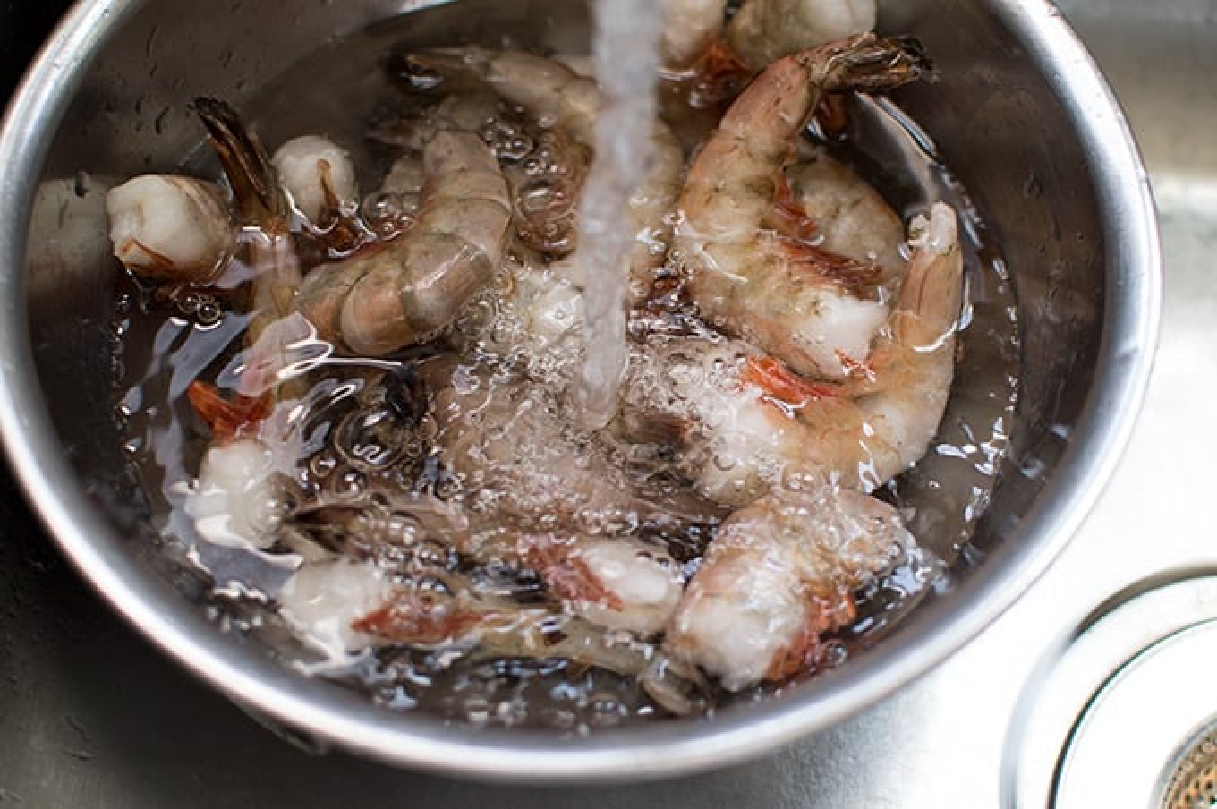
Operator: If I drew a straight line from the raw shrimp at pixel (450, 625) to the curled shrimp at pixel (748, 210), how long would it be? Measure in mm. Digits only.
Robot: 124
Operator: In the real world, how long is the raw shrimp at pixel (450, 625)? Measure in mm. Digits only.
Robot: 88
